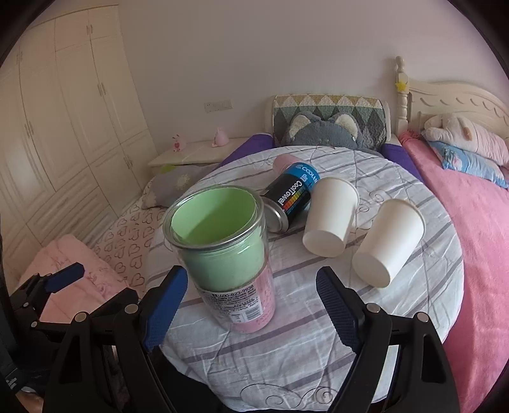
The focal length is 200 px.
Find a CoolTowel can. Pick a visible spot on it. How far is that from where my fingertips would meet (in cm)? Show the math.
Where the fingertips would meet: at (252, 271), depth ≈ 12.9 cm
CoolTowel can: at (285, 198), depth ≈ 25.5 cm
Ahead = object depth - fingertip depth = 25.5 - 12.9 = 12.6 cm
Right of the fingertips ≈ 4.4 cm
Down from the fingertips ≈ -6.2 cm
Total distance = √(ahead² + right² + down²) = √(12.6² + 4.4² + (-6.2)²) = 14.7 cm
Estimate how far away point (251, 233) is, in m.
0.110
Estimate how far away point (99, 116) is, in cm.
120.6
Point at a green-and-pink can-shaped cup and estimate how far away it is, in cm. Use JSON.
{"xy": [216, 233], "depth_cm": 15.5}
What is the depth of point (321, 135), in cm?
87.0
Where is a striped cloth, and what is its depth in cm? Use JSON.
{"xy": [294, 363], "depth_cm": 14.2}
